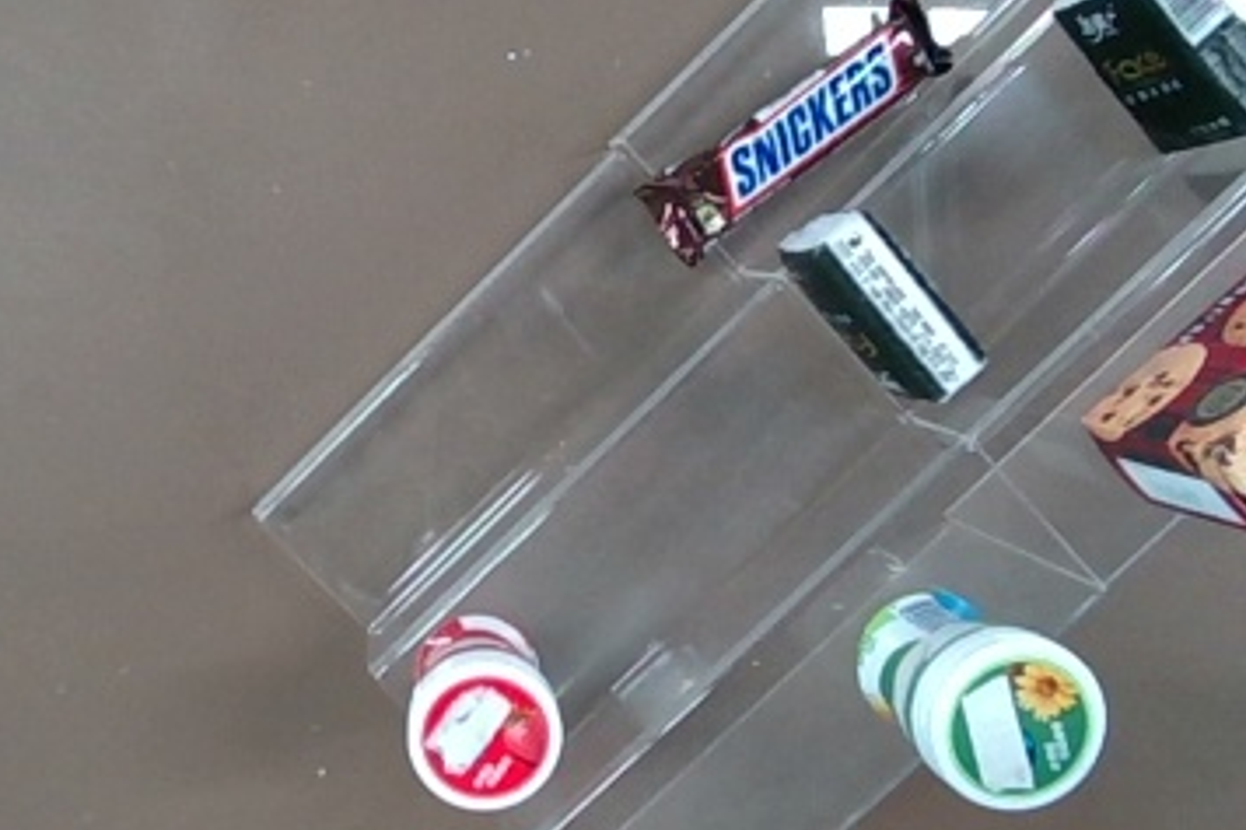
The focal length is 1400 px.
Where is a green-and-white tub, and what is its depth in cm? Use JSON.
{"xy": [985, 712], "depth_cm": 38.3}
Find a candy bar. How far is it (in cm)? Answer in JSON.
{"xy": [799, 134], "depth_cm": 52.4}
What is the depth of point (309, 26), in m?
0.60
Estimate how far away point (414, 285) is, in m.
0.62
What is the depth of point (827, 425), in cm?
62.7
